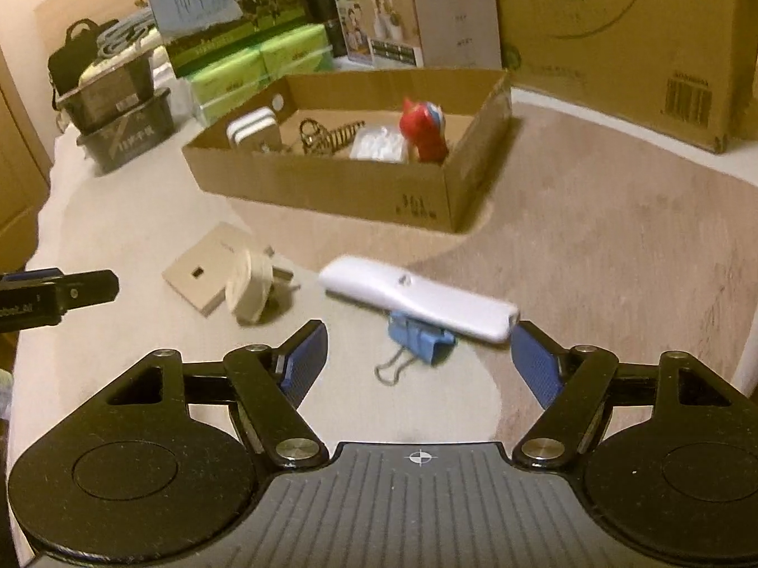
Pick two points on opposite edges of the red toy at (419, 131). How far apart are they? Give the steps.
True span ≈ 4.1 cm
Opposite edges: (402, 134), (444, 129)
Span in pixels = √((444 − 402)² + (134 − 129)²) = 42 px
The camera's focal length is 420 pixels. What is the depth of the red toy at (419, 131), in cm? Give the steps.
Distance = focal length × true span / span in pixels = 420 × 4.1 / 42 = 41.0 cm
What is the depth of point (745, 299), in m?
0.23
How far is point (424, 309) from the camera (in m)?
0.27
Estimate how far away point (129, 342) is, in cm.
29.5
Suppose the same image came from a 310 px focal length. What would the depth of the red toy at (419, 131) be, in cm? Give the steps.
Distance = focal length × true span / span in pixels = 310 × 4.1 / 42 = 30.3 cm
